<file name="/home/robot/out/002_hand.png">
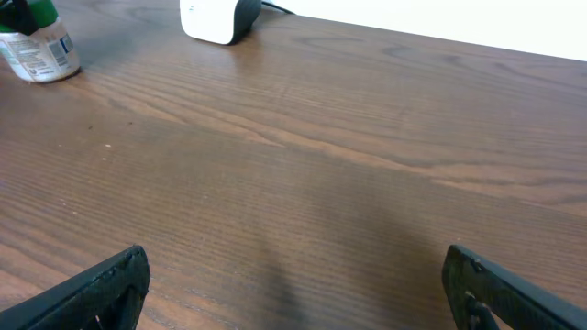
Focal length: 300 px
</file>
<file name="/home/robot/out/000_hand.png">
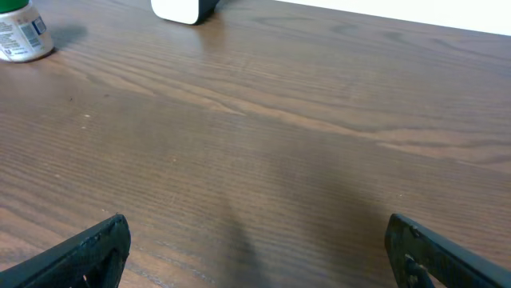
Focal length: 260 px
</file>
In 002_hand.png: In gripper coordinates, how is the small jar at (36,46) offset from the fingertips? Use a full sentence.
To bring the fingertips to the small jar at (36,46), the gripper must move 27.6 cm left, 5.4 cm up and 26.8 cm forward.
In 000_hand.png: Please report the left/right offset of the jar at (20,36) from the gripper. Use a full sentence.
To be in line with the jar at (20,36), the fingertips should slide 29.4 cm left.
